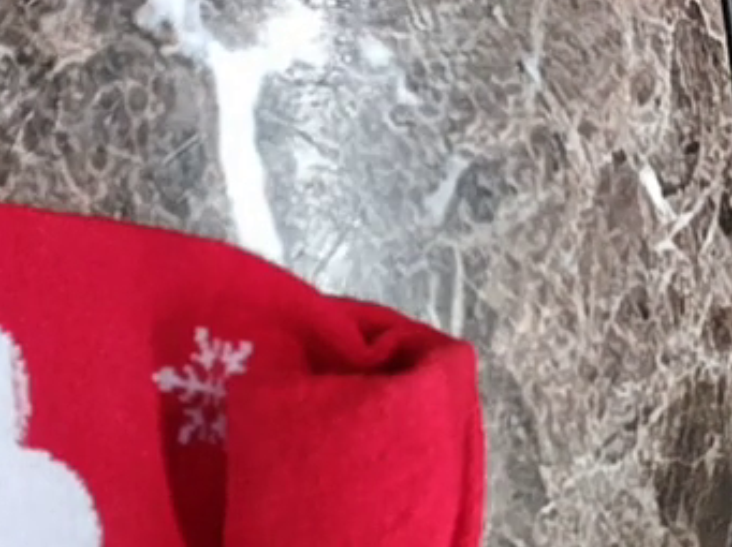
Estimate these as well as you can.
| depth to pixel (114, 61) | 9 centimetres |
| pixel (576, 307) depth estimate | 12 centimetres |
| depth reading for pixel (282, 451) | 7 centimetres |
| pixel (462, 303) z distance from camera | 11 centimetres |
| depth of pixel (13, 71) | 8 centimetres |
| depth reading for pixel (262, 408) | 8 centimetres |
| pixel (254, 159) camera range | 9 centimetres |
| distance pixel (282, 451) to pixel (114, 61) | 5 centimetres |
